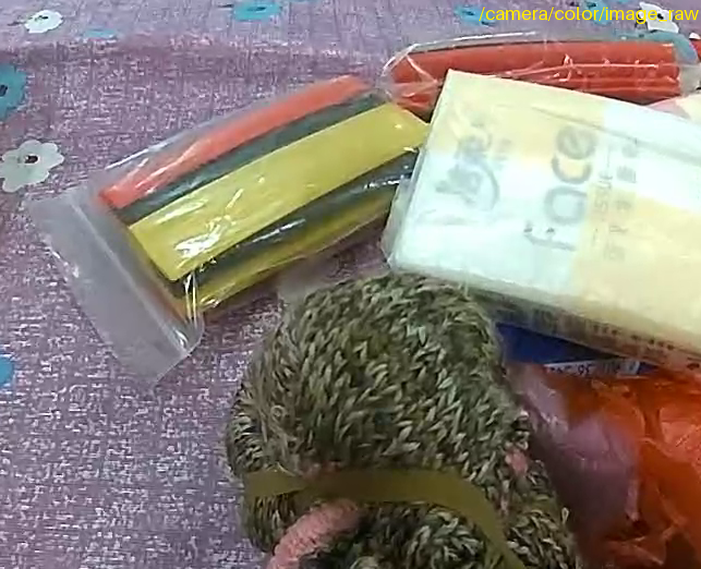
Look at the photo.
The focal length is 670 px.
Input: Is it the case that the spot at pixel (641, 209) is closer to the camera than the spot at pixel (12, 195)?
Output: Yes
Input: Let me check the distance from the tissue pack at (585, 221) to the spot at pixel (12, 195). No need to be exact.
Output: Approx. 7 in
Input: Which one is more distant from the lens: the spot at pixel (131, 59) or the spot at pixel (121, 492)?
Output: The spot at pixel (131, 59)
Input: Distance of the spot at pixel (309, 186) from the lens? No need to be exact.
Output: Approx. 7 in
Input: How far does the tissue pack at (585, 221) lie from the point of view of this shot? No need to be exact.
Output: Approx. 5 in
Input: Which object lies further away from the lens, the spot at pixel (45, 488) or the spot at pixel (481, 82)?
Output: The spot at pixel (481, 82)
